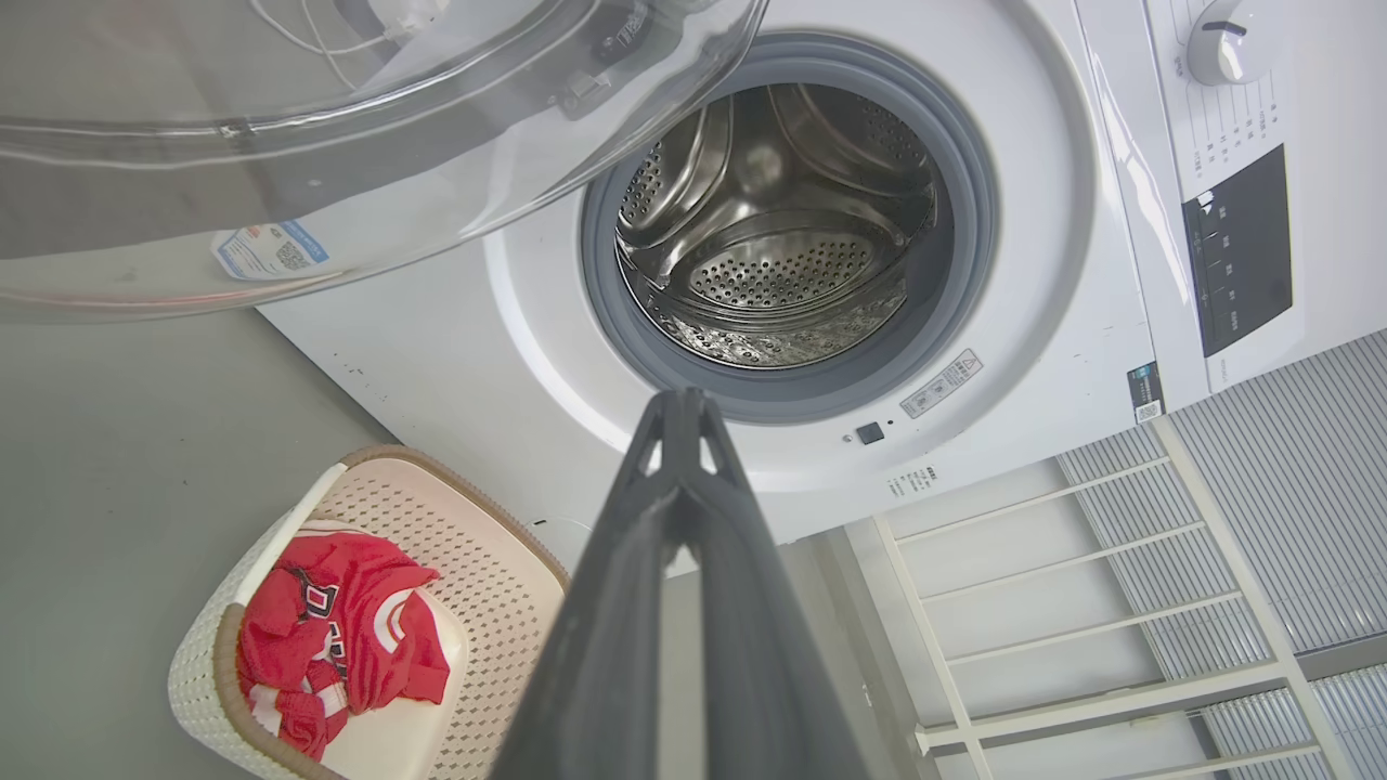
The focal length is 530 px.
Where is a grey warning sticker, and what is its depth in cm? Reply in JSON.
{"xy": [966, 366], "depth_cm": 49.5}
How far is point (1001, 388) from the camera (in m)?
0.490
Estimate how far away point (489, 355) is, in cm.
51.8
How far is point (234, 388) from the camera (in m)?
0.501
